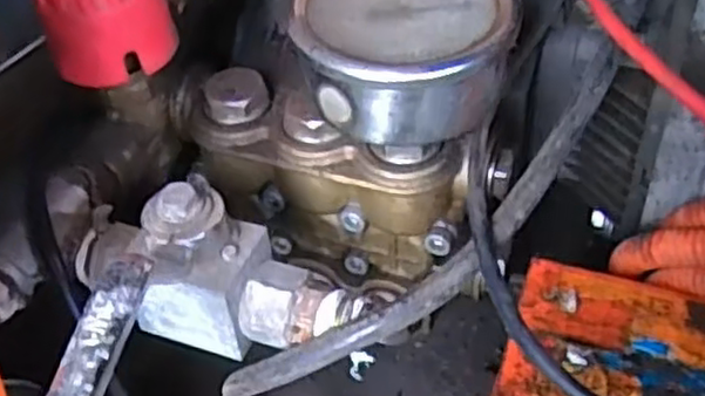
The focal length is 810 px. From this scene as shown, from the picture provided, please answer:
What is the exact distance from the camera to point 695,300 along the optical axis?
270 mm

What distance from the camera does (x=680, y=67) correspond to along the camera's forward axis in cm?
28.0

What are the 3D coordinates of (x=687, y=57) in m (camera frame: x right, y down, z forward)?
(0.117, -0.049, 0.282)

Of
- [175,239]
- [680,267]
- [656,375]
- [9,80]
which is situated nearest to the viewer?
[175,239]

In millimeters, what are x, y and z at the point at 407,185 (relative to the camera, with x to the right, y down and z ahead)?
(18, -4, 261)

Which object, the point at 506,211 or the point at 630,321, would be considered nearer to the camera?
the point at 506,211

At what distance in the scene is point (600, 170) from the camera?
1.094ft

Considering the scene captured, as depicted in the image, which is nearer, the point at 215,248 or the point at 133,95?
the point at 215,248

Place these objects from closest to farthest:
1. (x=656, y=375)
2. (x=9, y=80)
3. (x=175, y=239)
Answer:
(x=175, y=239)
(x=656, y=375)
(x=9, y=80)

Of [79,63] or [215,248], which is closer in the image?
[215,248]

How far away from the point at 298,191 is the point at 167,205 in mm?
71

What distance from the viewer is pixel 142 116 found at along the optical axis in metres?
0.294

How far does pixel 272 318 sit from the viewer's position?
0.765 feet

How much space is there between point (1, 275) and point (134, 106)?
76 millimetres

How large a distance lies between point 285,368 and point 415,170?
7.6cm

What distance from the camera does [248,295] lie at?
0.776 ft

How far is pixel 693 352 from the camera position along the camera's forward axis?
256 millimetres

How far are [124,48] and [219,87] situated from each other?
35mm

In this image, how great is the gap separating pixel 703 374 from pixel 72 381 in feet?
0.615

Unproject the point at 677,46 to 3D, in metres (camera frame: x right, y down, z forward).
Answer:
(0.114, -0.053, 0.284)

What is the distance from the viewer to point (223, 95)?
28.0 cm

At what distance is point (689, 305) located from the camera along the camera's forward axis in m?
0.269

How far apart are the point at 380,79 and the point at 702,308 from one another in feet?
0.457
